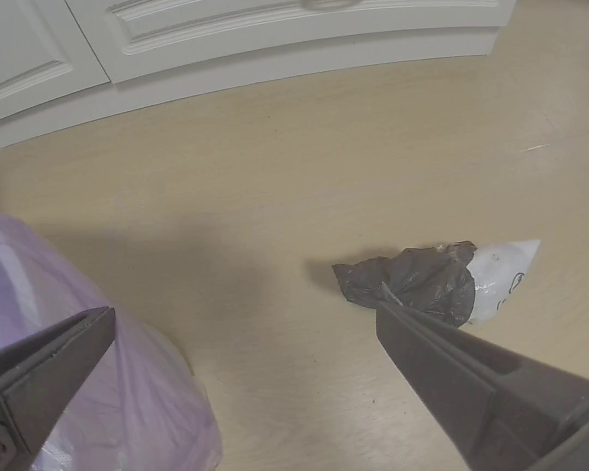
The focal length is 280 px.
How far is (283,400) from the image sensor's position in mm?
295

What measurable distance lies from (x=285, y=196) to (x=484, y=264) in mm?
251

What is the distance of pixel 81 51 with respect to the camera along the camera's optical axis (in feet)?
0.997

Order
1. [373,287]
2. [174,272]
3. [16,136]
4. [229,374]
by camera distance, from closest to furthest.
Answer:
1. [373,287]
2. [229,374]
3. [174,272]
4. [16,136]

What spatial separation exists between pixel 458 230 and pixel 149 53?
52.8 centimetres

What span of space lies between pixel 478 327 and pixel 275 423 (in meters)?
0.248

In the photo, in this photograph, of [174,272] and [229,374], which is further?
[174,272]

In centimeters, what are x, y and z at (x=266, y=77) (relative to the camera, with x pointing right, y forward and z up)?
(-4.5, 46.5, 28.7)

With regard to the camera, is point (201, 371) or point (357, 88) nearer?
point (201, 371)

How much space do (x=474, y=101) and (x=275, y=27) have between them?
386 millimetres

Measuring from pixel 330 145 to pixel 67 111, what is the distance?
1.684 feet

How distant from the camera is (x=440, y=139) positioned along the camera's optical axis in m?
0.421

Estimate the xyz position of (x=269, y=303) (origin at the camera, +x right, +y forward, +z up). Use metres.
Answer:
(-0.027, 0.335, -0.079)

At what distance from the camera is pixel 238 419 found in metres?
0.286

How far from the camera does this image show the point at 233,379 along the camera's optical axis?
30.3cm

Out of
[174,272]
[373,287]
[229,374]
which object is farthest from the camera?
[174,272]

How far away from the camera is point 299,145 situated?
16.51 inches

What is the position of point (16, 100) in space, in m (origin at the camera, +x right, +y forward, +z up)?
(-0.524, 0.329, 0.231)

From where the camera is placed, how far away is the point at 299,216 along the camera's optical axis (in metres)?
0.375

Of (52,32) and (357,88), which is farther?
(357,88)

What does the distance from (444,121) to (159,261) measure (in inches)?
19.49

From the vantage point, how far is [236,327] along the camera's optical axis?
32.4 centimetres

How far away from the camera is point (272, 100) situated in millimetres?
458
